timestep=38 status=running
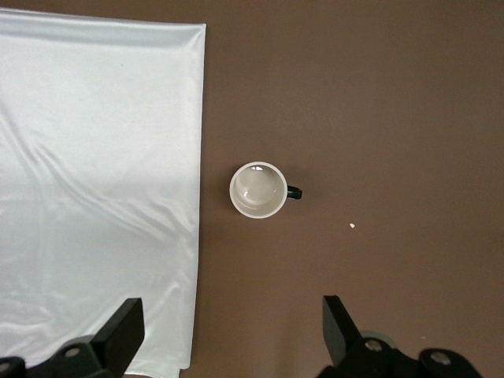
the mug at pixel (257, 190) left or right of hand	right
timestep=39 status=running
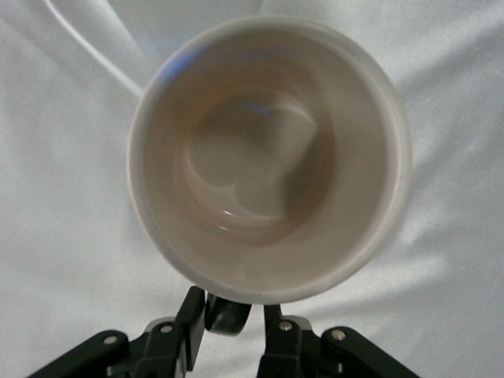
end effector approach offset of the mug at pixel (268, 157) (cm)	2.2
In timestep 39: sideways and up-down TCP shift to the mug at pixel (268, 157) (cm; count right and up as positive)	(+1.9, +7.6)
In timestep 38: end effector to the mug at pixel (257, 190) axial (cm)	42.4
